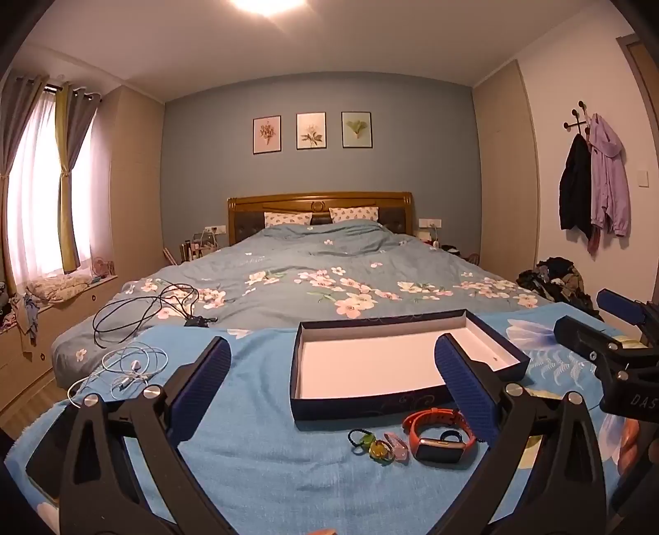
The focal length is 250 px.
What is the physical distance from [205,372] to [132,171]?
2.83 meters

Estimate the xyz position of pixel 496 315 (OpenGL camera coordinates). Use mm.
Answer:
(332, -100, -427)

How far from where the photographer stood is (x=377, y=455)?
0.565 ft

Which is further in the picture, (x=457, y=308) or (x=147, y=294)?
(x=147, y=294)

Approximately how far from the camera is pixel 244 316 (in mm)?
612

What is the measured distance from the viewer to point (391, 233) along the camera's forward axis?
210.5cm

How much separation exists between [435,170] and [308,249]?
66.79 inches

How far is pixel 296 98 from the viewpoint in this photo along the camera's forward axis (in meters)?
2.18

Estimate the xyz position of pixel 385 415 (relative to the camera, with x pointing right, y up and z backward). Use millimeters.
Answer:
(56, -158, -230)

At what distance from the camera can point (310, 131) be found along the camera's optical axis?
7.401 ft

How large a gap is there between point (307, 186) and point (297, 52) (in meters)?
1.38

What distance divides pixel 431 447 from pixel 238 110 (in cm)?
292.4

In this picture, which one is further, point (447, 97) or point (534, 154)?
point (447, 97)

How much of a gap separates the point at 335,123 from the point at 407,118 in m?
0.75

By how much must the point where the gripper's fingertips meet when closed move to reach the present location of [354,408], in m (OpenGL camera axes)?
(0.023, -0.109, -0.095)

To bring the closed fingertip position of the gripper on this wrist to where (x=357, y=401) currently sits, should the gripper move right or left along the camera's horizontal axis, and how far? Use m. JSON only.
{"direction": "right", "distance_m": 0.025}

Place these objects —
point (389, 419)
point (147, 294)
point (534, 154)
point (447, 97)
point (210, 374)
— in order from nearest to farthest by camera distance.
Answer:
point (210, 374)
point (389, 419)
point (147, 294)
point (534, 154)
point (447, 97)

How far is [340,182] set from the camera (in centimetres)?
237.0

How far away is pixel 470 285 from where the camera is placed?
3.007 feet

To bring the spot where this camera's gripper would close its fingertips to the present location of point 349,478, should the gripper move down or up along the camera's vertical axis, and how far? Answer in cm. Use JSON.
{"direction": "down", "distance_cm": 14.1}

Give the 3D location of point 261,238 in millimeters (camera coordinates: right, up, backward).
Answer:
(-559, 211, -1939)

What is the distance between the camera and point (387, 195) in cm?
233.0

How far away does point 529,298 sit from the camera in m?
0.70

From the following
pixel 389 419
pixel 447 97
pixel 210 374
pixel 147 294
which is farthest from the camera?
pixel 447 97

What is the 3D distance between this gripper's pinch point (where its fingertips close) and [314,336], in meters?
0.28

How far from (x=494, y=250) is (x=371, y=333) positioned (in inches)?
96.01

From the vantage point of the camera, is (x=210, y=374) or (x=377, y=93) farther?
(x=377, y=93)
